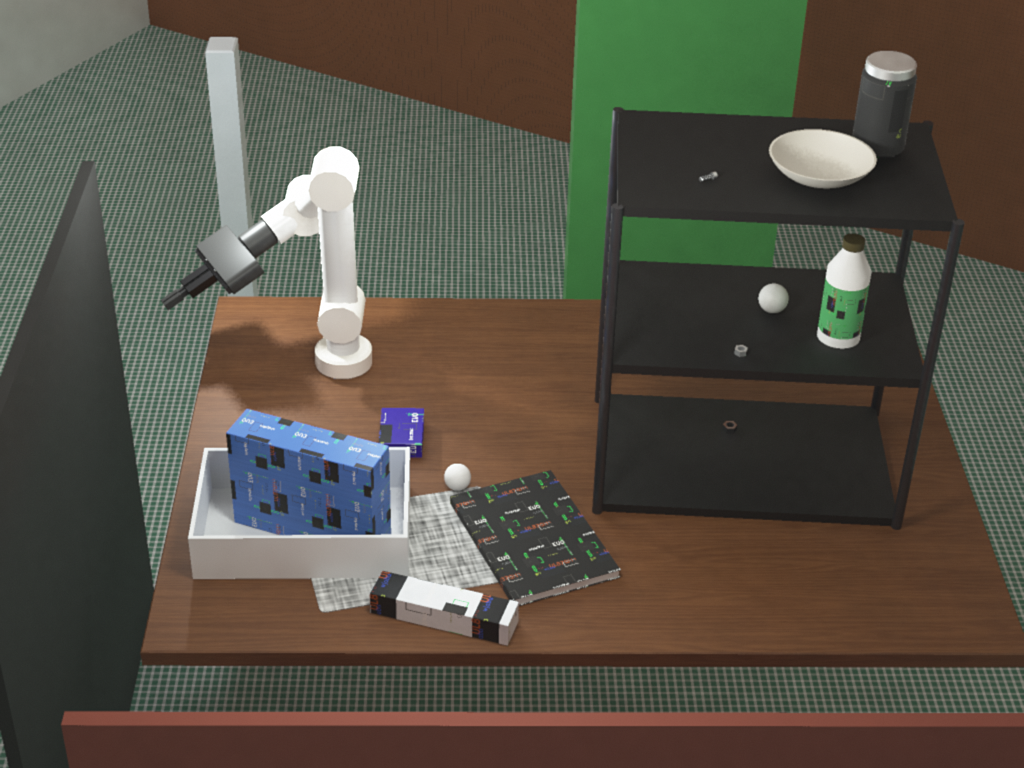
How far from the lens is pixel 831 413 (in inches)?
106.40

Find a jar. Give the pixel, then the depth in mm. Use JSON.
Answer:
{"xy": [885, 102], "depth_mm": 2279}

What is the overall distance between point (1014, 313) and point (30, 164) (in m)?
2.70

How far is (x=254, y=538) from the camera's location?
2341 millimetres

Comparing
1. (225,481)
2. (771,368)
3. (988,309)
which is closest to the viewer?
(771,368)

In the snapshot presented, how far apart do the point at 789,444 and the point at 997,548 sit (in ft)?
3.69

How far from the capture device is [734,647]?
2299 millimetres

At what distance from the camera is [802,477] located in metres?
2.57

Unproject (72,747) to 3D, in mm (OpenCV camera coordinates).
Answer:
(-487, 403, 1888)

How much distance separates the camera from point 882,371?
2.36 meters

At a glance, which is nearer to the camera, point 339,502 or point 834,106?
point 339,502

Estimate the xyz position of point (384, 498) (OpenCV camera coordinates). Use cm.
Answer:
(-17.9, 16.1, 239.4)

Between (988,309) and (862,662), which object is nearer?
(862,662)

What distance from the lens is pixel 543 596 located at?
236.4cm

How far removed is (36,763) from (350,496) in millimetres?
615

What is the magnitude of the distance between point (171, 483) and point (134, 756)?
5.953ft

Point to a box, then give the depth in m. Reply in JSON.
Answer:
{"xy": [306, 479], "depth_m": 2.370}

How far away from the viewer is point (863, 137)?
2.32m

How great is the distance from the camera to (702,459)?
260.1 centimetres
